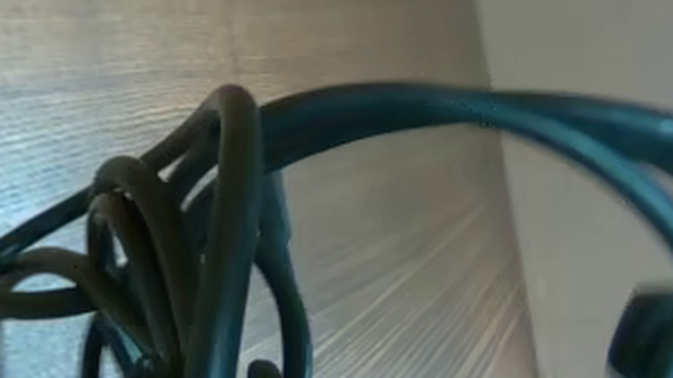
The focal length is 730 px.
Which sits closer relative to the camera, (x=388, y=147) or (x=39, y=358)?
(x=39, y=358)

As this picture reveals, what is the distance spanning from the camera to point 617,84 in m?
0.76

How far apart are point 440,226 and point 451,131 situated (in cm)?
9.9

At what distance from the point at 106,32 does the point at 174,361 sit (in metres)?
0.24

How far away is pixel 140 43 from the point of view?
32.1 centimetres

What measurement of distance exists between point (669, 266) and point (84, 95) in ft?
2.15

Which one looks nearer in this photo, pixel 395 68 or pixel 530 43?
pixel 395 68

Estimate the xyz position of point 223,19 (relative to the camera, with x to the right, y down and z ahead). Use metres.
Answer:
(-0.060, -0.091, 0.380)

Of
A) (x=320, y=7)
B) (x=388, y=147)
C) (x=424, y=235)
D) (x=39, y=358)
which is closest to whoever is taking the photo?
(x=39, y=358)

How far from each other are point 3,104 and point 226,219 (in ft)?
0.64

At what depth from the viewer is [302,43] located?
1.495ft

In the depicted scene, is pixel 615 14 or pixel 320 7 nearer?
pixel 320 7

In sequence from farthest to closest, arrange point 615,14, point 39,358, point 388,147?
point 615,14
point 388,147
point 39,358

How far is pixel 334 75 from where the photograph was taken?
49.0 centimetres

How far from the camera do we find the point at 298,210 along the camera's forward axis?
1.417 feet

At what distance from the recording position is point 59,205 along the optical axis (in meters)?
0.25

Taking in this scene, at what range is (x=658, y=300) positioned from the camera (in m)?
0.13

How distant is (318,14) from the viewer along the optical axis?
18.80 inches

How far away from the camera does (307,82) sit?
455 mm

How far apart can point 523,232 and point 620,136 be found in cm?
70.9

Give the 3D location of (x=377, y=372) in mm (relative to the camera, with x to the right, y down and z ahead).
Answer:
(24, 120, 503)

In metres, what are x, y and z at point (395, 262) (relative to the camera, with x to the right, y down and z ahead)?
(0.039, 0.052, 0.546)

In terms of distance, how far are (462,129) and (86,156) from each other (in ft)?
1.57
